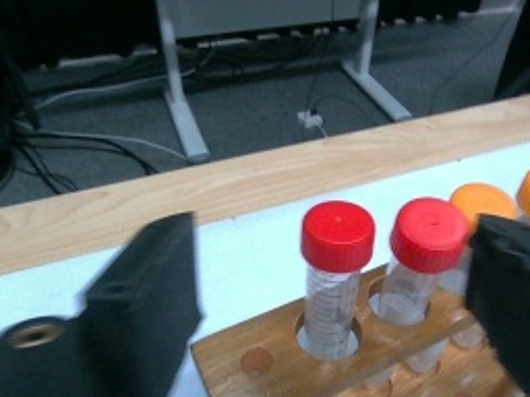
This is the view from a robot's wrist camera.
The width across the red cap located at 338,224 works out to 18 millimetres.
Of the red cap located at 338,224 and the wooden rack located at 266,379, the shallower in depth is the red cap.
